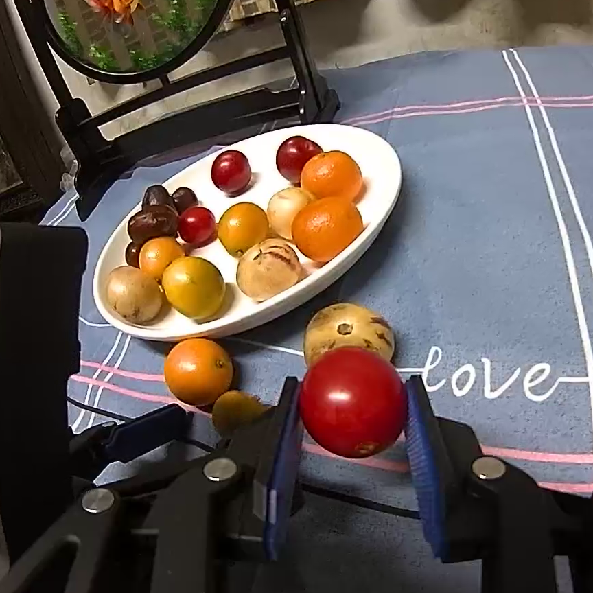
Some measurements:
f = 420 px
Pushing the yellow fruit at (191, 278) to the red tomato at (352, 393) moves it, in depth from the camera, closer
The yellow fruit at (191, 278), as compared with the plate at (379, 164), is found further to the left in the image.
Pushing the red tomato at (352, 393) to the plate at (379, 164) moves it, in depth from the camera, farther
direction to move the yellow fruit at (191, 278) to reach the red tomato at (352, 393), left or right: right
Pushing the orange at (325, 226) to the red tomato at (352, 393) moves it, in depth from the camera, closer
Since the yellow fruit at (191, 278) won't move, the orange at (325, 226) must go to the left in the image to meet it.
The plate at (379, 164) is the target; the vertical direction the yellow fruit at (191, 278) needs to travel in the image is up.
